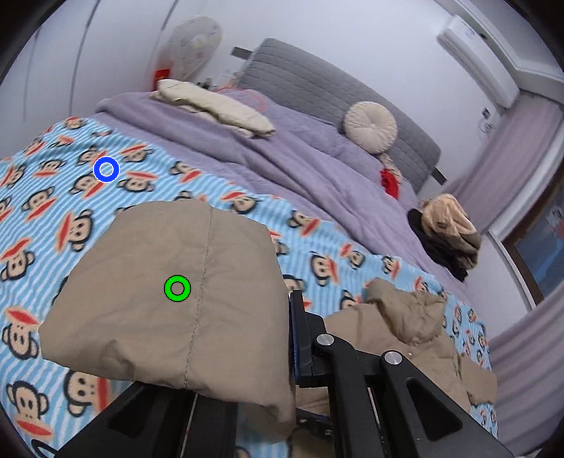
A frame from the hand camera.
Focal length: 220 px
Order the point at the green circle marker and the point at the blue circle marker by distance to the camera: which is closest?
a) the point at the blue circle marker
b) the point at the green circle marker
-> b) the point at the green circle marker
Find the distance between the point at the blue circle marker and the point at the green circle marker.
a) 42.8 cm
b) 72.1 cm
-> a) 42.8 cm
